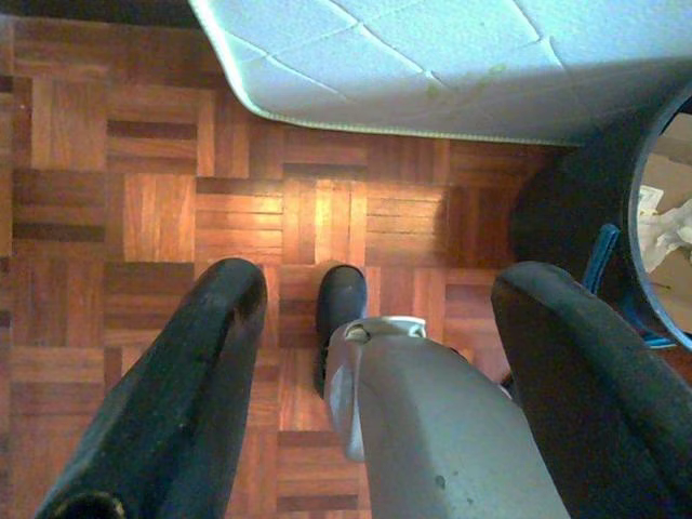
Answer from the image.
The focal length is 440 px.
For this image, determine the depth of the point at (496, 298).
10.4 centimeters
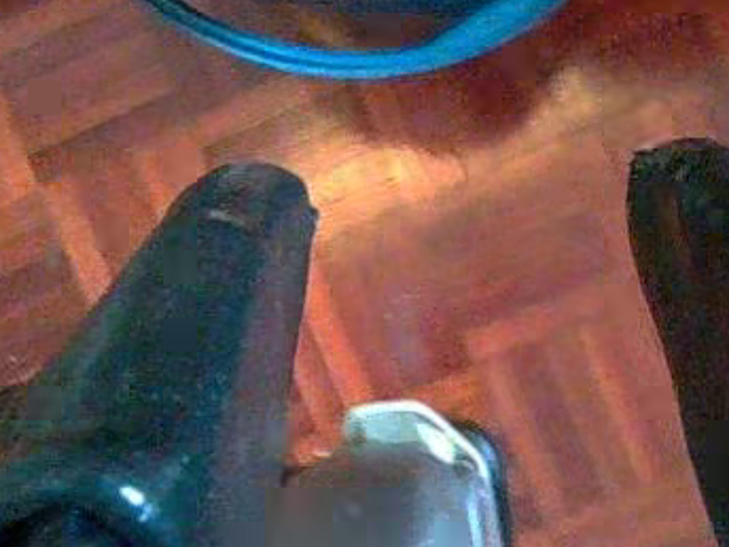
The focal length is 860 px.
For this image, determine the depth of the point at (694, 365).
8.2 centimeters
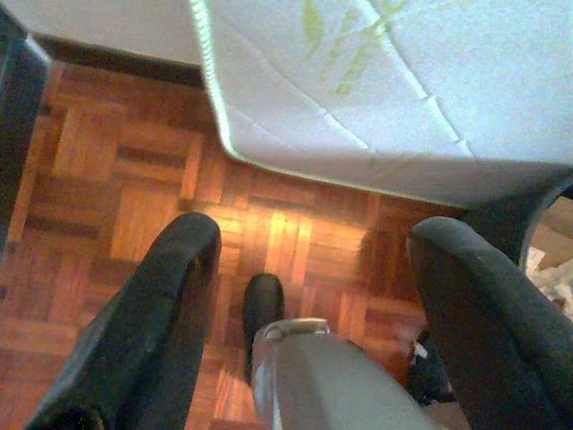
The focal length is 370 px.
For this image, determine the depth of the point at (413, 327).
67.9 centimeters
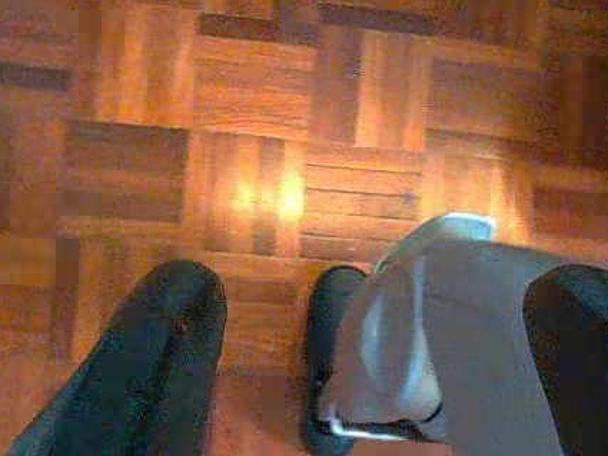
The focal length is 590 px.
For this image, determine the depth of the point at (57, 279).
60.5 centimeters
